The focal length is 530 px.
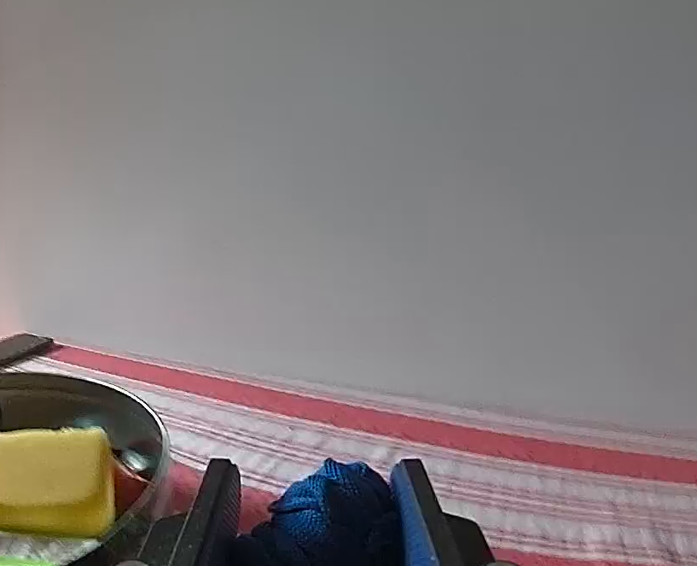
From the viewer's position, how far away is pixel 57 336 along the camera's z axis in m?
0.63

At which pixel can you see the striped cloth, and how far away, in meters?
(645, 518), 0.283 meters

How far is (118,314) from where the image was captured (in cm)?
58.8

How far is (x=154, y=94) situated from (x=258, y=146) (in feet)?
0.49

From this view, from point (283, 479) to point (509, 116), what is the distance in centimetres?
34.5

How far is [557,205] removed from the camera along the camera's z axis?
1.397 feet

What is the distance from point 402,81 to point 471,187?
0.11 meters

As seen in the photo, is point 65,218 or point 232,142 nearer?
point 232,142

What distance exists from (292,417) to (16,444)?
0.844 ft

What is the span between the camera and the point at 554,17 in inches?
15.65

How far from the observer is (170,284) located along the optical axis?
557 millimetres

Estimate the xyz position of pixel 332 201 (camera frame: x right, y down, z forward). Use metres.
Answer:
(-0.015, -0.076, 0.487)

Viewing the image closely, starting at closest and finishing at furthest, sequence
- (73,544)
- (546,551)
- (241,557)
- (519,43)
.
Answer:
(241,557)
(73,544)
(546,551)
(519,43)

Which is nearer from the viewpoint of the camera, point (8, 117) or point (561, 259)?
point (561, 259)

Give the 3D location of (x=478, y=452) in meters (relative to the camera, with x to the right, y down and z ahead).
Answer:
(0.102, 0.129, 0.383)

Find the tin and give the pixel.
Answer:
[150,434]

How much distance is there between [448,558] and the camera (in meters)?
0.08

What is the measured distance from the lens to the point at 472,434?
41.5 cm

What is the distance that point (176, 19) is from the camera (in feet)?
1.66
